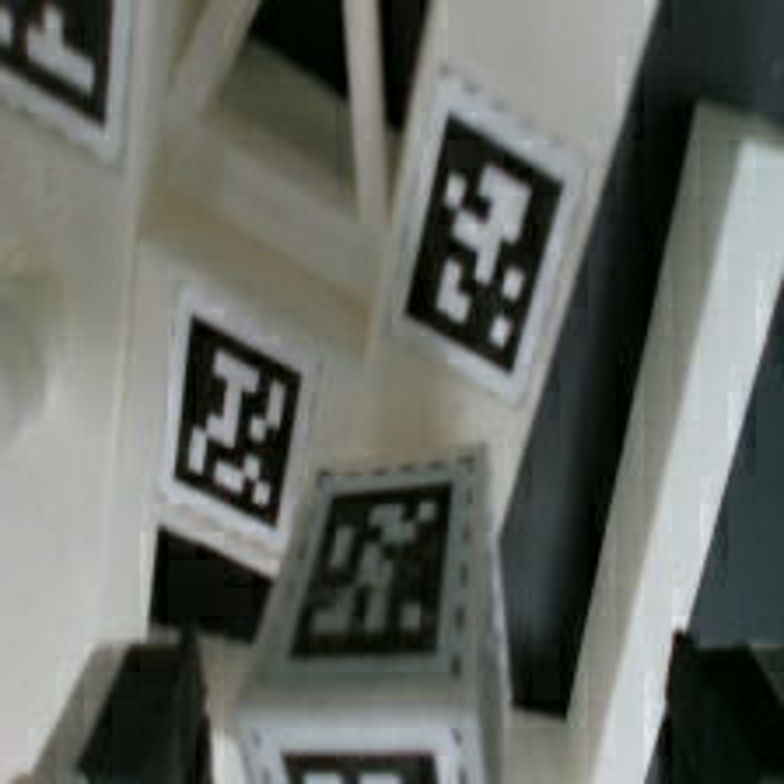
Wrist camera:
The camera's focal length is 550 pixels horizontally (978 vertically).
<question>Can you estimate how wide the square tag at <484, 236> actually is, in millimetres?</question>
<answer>27 mm</answer>
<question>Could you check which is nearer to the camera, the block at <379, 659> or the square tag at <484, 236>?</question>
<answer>The block</answer>
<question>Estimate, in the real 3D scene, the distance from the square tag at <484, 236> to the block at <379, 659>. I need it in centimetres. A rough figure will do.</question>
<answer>5 cm</answer>
